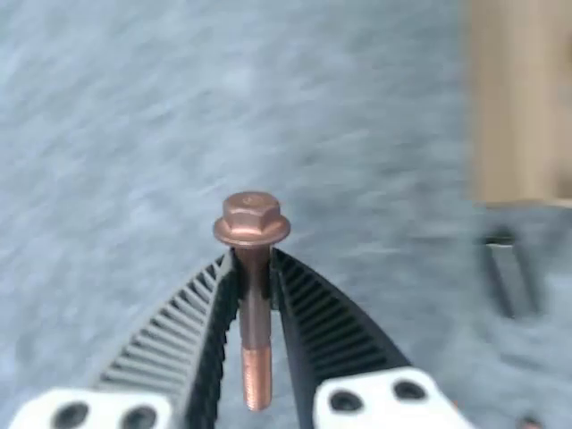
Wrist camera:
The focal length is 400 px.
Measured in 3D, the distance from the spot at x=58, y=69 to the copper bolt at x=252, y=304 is 135 millimetres.
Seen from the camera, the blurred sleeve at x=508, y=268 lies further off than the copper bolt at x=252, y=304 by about 54 millimetres.
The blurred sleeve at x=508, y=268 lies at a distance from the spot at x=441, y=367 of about 52 millimetres.
